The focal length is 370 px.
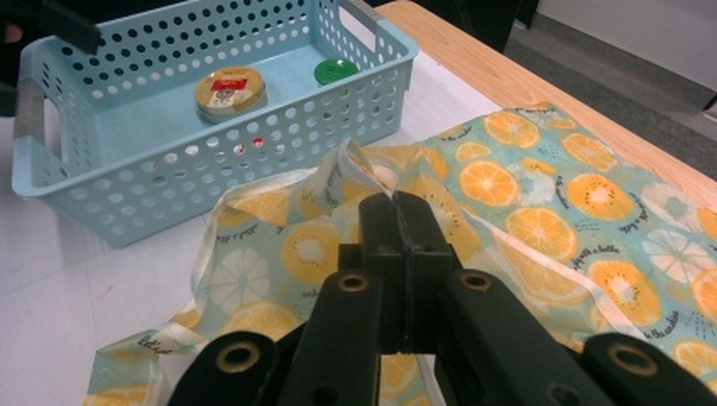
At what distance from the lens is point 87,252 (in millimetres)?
288

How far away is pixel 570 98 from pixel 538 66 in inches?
51.67

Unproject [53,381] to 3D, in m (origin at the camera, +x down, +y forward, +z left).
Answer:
(0.114, 0.233, 0.194)

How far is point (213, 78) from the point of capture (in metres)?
0.379

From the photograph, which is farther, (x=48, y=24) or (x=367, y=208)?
(x=48, y=24)

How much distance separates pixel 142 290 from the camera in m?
0.267

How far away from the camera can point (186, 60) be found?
397mm

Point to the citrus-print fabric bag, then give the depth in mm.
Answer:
(541, 203), 290 mm

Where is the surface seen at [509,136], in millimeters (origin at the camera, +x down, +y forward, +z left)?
(-61, 334, -139)

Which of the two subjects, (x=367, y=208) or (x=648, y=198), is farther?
(x=648, y=198)

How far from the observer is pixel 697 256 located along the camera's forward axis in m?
0.254

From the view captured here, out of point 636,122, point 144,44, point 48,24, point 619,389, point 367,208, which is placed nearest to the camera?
point 619,389

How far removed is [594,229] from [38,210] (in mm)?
458

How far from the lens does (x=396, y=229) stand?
0.093 metres

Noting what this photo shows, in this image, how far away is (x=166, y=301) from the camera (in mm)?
261

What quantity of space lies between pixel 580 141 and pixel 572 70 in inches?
55.71

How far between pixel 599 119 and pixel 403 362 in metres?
0.320

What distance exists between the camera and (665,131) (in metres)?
1.247
